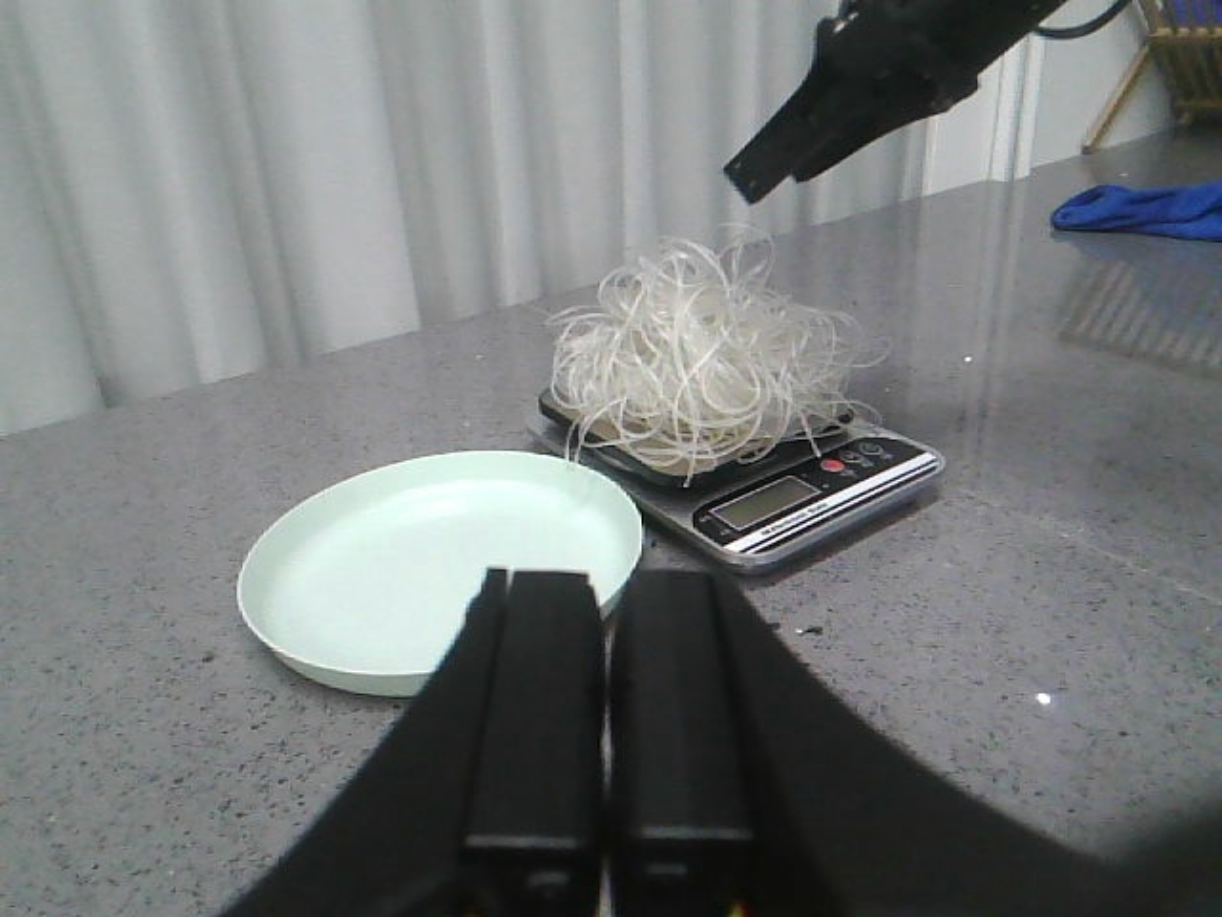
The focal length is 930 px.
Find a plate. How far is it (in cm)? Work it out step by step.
Location: (358, 583)
Edge pixels: (259, 637), (617, 486)
Size in pixels = sqrt((617 - 259)**2 + (637 - 486)**2) = 389 px
Physical size ~ 17.7 cm
Depth = focal length * physical size / size in pixels = 930 * 17.7 / 389 = 42.3 cm
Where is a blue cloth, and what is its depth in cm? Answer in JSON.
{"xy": [1186, 211], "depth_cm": 89.1}
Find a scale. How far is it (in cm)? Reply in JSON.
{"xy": [757, 514], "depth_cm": 44.0}
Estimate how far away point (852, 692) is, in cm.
35.9
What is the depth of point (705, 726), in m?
0.086
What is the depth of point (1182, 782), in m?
0.310
